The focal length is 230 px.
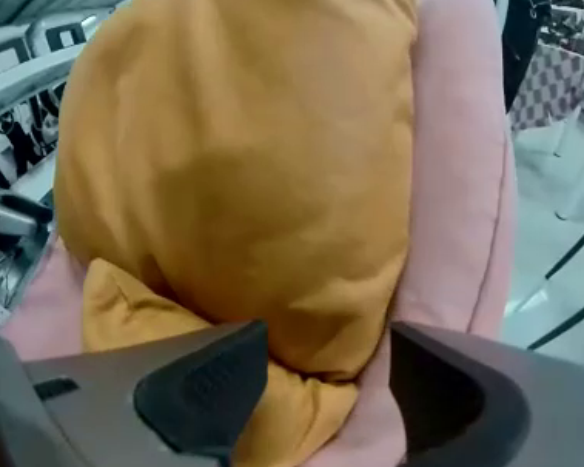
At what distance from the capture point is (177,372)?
0.056 metres

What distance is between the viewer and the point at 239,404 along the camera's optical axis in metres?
0.080

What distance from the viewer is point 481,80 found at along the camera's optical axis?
111 mm

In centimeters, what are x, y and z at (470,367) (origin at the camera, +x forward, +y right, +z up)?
(5.0, 4.8, -3.9)

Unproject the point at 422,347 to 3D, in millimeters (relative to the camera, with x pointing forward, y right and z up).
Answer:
(71, 45, -42)

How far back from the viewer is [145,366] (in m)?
0.053

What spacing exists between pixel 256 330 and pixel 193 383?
35 mm

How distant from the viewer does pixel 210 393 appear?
0.065 metres

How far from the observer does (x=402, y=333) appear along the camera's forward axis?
0.084m

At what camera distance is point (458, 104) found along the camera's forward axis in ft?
0.385

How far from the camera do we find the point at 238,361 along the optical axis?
76mm

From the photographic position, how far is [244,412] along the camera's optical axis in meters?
0.083

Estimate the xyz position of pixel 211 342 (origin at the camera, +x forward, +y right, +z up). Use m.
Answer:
(0.072, -0.026, -0.035)

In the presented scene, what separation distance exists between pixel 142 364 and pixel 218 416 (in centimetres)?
3.4
